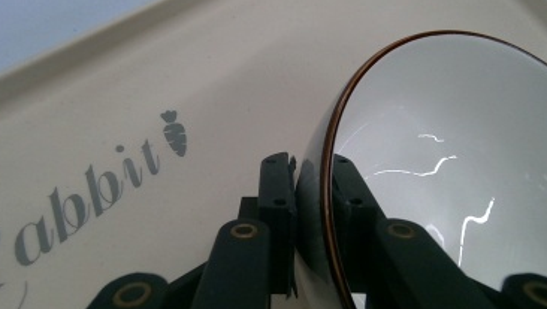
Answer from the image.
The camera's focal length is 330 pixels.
3D dist the spot at (x=45, y=20) to the spot at (x=502, y=226): 193 millimeters
the spot at (x=124, y=90) ↔ the spot at (x=462, y=256) distance: 144 millimeters
nearer to lens (the spot at (x=45, y=20) / the spot at (x=502, y=226)): the spot at (x=502, y=226)
the spot at (x=9, y=18) depth (from camera): 129 millimeters
the spot at (x=139, y=129) z-depth: 127 millimeters
